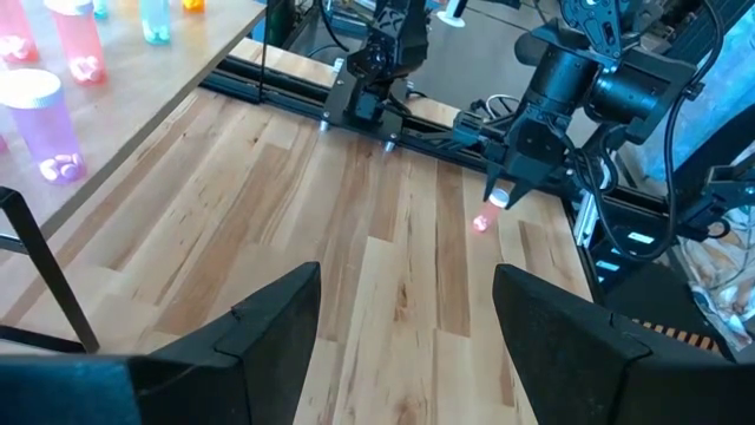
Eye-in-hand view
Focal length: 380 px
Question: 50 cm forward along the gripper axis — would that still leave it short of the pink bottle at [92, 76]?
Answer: no

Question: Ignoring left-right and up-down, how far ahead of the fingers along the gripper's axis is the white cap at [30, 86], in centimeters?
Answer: 11.0 cm more.

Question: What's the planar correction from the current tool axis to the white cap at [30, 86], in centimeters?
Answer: Shift 19.1 cm left and 5.1 cm up.

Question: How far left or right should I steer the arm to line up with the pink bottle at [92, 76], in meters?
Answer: Maybe 0.236 m left.

